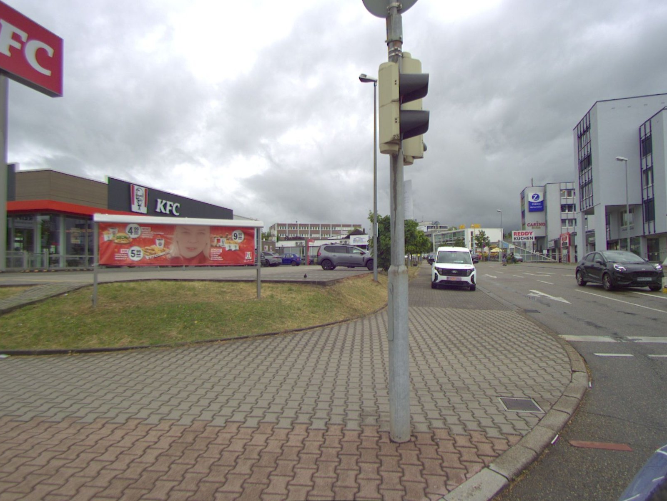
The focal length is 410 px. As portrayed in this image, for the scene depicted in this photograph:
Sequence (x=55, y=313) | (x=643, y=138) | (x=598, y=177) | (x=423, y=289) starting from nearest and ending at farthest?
(x=55, y=313)
(x=423, y=289)
(x=643, y=138)
(x=598, y=177)

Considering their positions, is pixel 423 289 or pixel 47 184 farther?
pixel 47 184

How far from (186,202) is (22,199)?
13.0 m

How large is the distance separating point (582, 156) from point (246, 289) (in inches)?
2084

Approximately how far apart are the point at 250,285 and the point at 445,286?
409 inches

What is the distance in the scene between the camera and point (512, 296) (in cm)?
1342

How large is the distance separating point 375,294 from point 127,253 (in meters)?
6.72

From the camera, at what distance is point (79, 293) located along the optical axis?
855 centimetres

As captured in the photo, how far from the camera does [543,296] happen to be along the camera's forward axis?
14.0m

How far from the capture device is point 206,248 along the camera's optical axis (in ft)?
28.5

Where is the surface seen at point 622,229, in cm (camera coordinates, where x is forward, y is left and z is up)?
(4864, -3427, 233)

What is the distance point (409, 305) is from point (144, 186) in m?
24.9

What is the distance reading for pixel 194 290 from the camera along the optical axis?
9.39 metres

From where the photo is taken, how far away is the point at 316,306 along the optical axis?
909cm

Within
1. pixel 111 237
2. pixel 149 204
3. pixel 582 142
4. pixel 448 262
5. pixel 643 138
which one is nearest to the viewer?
pixel 111 237

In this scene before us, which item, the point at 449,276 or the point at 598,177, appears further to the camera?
the point at 598,177

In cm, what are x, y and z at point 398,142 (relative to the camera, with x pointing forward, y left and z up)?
(305, -48, 76)

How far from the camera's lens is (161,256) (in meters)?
8.24

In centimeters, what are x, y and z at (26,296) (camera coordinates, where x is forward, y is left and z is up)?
(809, 594, -85)

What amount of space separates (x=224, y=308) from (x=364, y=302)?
3.80 m

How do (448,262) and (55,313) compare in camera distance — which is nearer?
(55,313)

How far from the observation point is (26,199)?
2256cm

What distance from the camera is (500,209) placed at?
70.9 m
